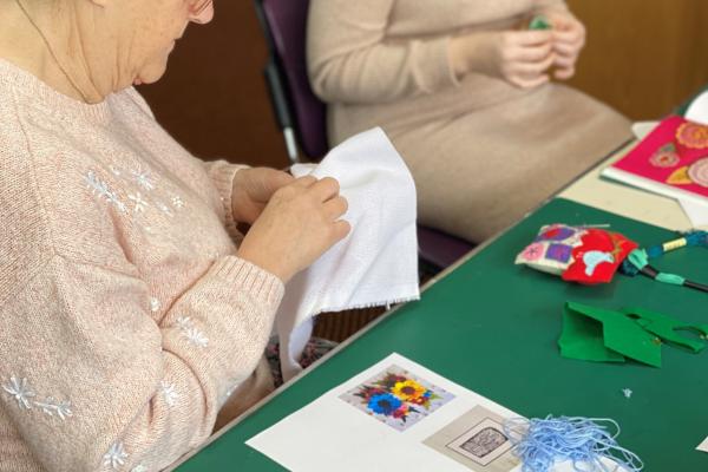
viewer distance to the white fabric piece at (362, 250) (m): 1.85
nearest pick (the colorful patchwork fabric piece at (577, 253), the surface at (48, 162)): surface at (48, 162)
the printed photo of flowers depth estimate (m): 1.68
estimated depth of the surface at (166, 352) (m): 1.63
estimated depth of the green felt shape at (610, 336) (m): 1.73
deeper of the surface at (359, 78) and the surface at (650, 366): surface at (359, 78)
